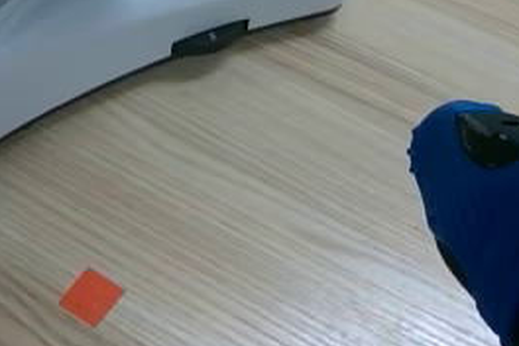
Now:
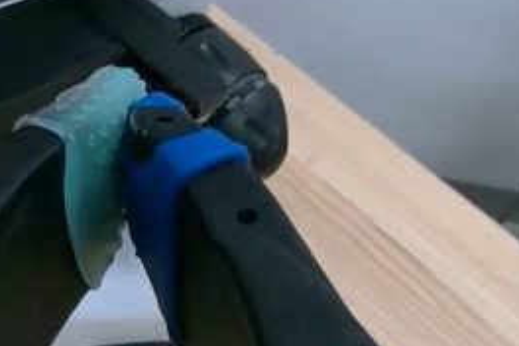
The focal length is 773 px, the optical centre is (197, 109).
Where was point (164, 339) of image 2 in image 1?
[241, 17]
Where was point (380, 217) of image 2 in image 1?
out of view
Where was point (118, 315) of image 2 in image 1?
[197, 0]
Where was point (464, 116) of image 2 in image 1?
out of view
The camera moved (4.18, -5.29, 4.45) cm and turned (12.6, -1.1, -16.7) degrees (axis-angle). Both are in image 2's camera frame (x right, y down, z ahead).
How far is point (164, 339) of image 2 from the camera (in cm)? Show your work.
Same point in image 1: (241, 17)
Lens distortion: small
Corrected for the turn = (241, 17) rotated by (-12.6, 1.1, 16.7) degrees = (256, 204)
Parallax in y = 204 - 339 = -135 px
Pixels from centre = 204 - 109 = 95 px
Depth = (focal length · move down - pixels from centre · move ahead) / parallax = (773 · (-5.29) - 95 · 4.45) / (-135) = (-4089.17 - 422.75) / (-135) = -4511.92 / (-135) = 33.4 cm
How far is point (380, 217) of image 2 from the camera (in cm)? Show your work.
Same point in image 1: out of view, so can't triangulate
Depth ≈ 45.9 cm
